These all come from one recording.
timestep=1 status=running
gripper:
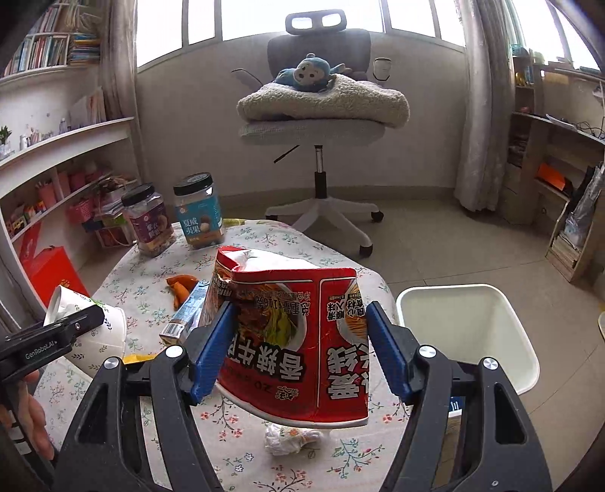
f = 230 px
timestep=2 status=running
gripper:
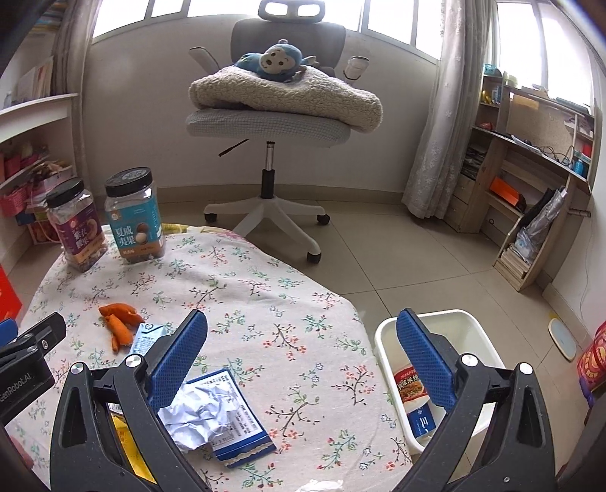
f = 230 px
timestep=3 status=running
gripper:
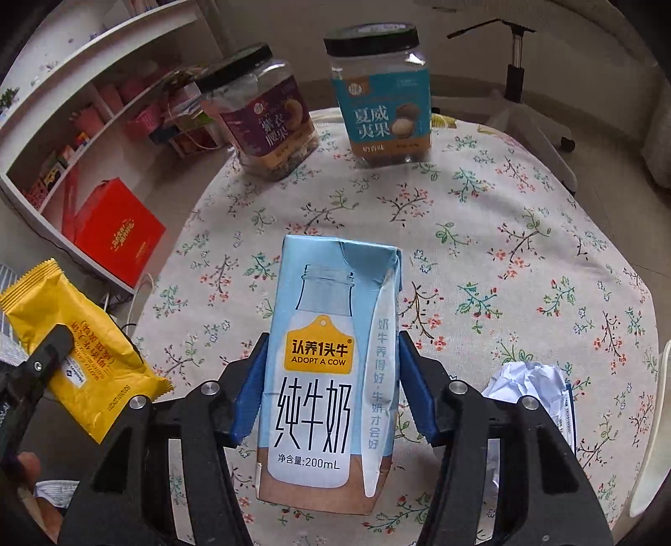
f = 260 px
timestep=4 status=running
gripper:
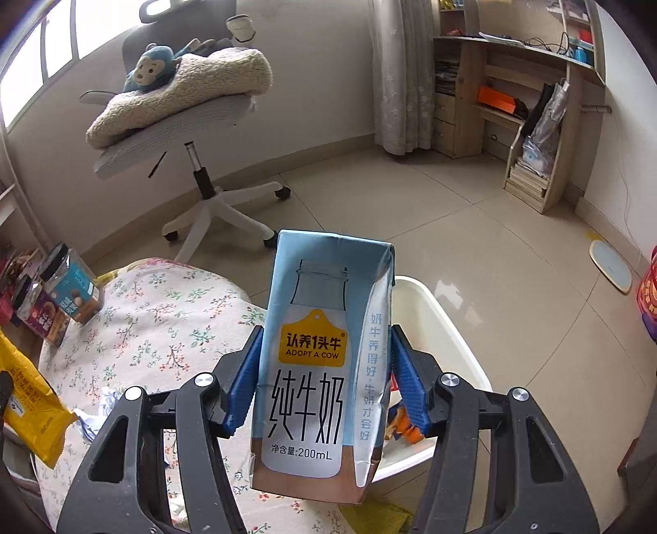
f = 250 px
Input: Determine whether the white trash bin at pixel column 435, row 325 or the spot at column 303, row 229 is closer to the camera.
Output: white trash bin at pixel column 435, row 325
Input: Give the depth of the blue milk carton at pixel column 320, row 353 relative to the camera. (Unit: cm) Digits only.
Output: 9.1
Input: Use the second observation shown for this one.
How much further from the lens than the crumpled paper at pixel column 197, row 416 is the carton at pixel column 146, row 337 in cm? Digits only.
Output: 4.0
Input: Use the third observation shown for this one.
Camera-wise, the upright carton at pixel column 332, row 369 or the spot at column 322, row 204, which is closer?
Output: upright carton at pixel column 332, row 369
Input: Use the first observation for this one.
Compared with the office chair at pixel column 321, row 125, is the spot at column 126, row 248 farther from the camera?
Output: Yes
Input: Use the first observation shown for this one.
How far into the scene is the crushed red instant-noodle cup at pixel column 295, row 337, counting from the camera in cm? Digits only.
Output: 10.3
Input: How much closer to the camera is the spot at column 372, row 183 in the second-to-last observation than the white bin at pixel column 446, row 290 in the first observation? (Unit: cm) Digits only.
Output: 7.5
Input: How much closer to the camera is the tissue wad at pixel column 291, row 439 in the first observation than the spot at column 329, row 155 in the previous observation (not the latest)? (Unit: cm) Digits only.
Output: 15.6
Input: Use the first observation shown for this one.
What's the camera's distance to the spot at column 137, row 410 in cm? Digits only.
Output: 5.4
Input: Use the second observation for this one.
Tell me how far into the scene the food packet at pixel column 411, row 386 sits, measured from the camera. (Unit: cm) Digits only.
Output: 37.6
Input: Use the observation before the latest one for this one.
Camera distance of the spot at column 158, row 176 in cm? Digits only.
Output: 104.4
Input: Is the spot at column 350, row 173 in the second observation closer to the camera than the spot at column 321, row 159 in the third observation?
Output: No
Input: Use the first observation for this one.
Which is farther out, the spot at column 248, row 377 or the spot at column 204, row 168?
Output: spot at column 204, row 168
